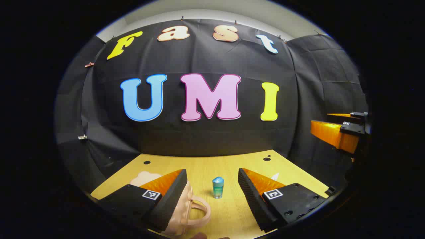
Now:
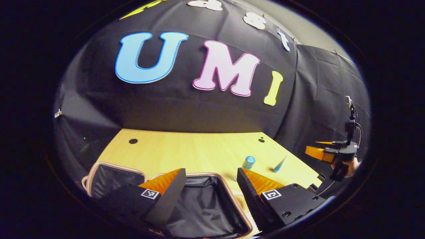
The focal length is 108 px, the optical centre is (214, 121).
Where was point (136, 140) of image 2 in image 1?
[149, 162]
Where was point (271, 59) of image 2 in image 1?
[256, 70]
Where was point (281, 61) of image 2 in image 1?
[272, 68]
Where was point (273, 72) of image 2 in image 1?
[263, 84]
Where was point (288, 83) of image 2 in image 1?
[289, 90]
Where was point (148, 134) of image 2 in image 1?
[159, 158]
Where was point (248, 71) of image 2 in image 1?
[230, 93]
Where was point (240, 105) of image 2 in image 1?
[234, 128]
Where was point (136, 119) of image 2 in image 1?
[148, 147]
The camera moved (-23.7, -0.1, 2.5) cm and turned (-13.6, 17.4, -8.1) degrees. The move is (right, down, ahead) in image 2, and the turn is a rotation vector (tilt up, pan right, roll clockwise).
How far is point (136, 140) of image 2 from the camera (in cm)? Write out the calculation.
Match in image 1: (149, 162)
Lens distortion: too large to triangulate
Depth by eye ≈ 43.9 cm
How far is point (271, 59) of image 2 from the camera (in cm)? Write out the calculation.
Match in image 1: (256, 70)
Lens distortion: too large to triangulate
Depth by eye ≈ 54.9 cm
